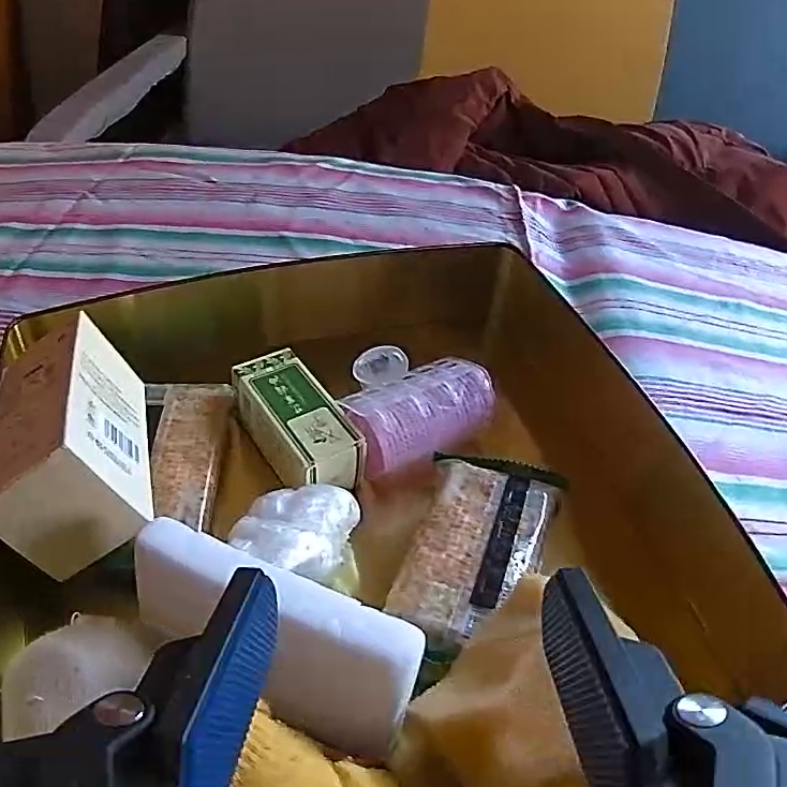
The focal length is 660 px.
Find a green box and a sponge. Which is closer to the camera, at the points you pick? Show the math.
Green box: at (301, 415), depth: about 28.3 cm
Sponge: at (500, 730), depth: about 16.9 cm
Comparison: 16.9 < 28.3
Answer: sponge
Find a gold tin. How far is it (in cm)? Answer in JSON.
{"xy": [678, 463], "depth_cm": 25.9}
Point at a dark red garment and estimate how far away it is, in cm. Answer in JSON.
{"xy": [581, 149], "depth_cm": 63.1}
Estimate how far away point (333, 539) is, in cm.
23.8
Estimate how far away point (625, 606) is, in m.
0.264
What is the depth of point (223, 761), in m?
0.082
